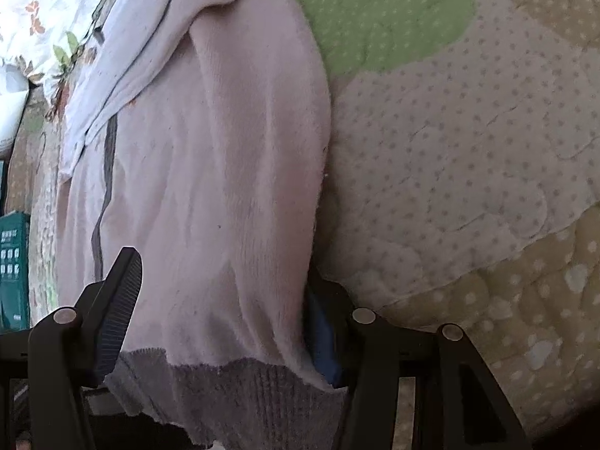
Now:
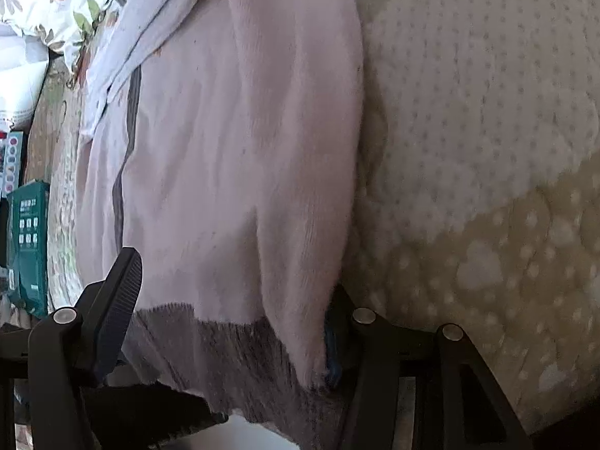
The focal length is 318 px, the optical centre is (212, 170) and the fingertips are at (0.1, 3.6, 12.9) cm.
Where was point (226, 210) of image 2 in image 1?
[195, 272]
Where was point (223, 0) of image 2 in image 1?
[195, 61]
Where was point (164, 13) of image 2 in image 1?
[139, 64]
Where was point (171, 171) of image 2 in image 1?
[145, 228]
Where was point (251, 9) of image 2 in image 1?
[223, 77]
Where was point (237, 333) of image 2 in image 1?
[210, 371]
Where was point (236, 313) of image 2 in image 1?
[206, 358]
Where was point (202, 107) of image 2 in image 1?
[174, 169]
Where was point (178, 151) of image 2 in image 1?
[152, 209]
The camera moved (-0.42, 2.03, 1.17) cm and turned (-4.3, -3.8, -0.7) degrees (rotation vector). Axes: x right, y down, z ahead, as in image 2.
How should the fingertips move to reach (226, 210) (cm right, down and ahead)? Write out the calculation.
In image 1: (195, 272)
Lens distortion: too large to triangulate
Depth by eye ~ 14.5 cm
Right of the camera = (x - centre x) * depth / focal length = (226 - 212) * 14.5 / 318 = 0.6 cm
Down from the camera = (y - centre y) * depth / focal length = (210 - 170) * 14.5 / 318 = 1.8 cm
Offset = (right, down, depth) - fingertips = (0.6, 1.8, 14.5) - (0.1, 3.6, 12.9) = (0.5, -1.8, 1.6) cm
Between the fingers? no
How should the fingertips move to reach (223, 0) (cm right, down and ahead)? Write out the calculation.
In image 1: (195, 61)
Lens distortion: too large to triangulate
Depth by eye ~ 18.2 cm
Right of the camera ~ 0.7 cm
Down from the camera ~ -10.8 cm
Offset = (right, down, depth) - fingertips = (0.7, -10.8, 18.2) - (0.1, 3.6, 12.9) = (0.6, -14.4, 5.3) cm
Between the fingers? no
